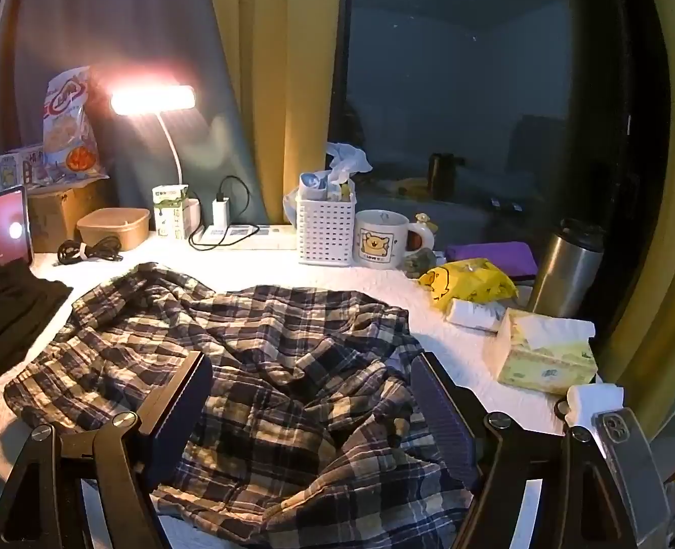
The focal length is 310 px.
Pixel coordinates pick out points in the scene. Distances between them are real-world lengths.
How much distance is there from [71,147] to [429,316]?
2.548 ft

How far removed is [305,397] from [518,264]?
481 millimetres

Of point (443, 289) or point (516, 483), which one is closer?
point (516, 483)

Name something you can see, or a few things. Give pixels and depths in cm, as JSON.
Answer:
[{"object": "pants", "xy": [264, 384], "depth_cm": 22.8}, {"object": "white basket", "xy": [325, 227], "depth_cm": 50.7}, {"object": "tissue box", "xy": [543, 358], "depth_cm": 27.2}, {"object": "mug", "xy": [381, 239], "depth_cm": 51.7}, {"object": "steel flask", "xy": [568, 267], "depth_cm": 31.4}]

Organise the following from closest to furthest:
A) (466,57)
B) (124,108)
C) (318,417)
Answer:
(318,417), (124,108), (466,57)

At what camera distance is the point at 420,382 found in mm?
107

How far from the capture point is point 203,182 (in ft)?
1.85

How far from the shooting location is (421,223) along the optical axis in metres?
0.54

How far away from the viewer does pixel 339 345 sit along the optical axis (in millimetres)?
299

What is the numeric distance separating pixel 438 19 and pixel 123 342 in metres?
0.88

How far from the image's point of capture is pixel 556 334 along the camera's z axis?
0.938 feet

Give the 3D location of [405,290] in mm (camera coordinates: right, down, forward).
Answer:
(106, 25, 478)

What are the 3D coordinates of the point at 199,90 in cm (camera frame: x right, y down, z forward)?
(-22.9, -31.6, 43.0)

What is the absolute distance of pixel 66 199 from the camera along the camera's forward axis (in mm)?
442

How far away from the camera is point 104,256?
0.48 meters

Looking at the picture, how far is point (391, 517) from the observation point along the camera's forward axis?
0.14m

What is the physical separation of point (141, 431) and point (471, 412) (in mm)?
90

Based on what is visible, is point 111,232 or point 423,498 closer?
point 423,498
